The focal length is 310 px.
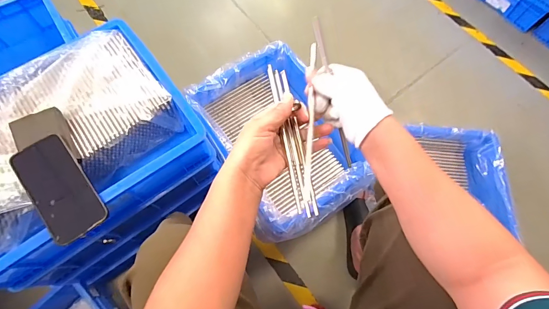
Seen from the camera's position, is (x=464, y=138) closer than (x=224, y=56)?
Yes

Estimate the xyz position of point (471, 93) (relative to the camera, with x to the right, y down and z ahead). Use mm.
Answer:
(664, -205, 1037)

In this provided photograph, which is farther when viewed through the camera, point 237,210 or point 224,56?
point 224,56

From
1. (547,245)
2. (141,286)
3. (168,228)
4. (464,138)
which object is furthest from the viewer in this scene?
(547,245)

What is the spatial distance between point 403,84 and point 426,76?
0.083 m

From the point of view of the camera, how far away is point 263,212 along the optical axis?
2.152 ft

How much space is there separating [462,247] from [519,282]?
55mm

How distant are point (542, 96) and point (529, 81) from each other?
63 mm

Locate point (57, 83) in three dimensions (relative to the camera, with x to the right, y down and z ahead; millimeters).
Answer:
(-382, -125, 541)

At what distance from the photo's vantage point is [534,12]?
1041mm

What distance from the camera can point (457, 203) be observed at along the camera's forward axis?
1.102ft

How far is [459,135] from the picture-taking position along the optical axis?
862 millimetres

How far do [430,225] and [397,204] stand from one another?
0.144 feet

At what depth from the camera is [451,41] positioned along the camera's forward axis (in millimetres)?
1048

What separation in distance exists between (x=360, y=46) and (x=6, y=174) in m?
1.024

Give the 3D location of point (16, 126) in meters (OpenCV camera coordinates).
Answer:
(-0.401, -0.044, 0.478)

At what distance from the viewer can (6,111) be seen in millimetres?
512

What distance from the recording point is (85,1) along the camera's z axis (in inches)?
42.85

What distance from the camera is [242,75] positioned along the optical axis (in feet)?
2.623

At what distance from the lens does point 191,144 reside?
502mm

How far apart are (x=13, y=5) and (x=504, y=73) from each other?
141.0 centimetres

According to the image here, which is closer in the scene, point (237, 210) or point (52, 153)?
point (237, 210)

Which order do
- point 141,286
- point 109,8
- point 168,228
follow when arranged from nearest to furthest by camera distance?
point 141,286, point 168,228, point 109,8
